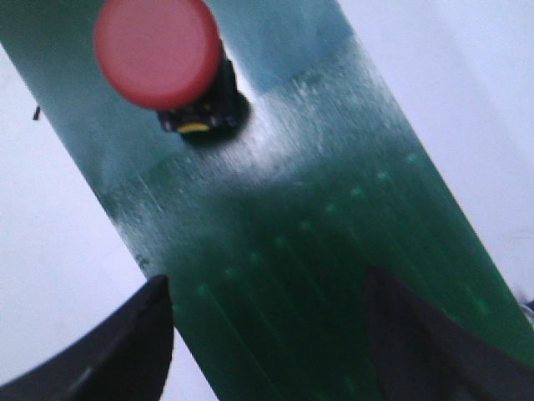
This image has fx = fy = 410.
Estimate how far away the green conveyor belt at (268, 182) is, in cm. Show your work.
Actual span ≈ 14.2 cm
Edge pixels: (138, 262), (396, 104)
Span in the image = √((396 − 138)² + (262 − 104)²) = 303 px
Depth = focal length × actual span ÷ span in the image = 410 × 14.2 ÷ 303 = 19.2 cm
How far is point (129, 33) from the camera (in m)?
0.110
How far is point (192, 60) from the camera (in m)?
0.111
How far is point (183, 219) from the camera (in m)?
0.196
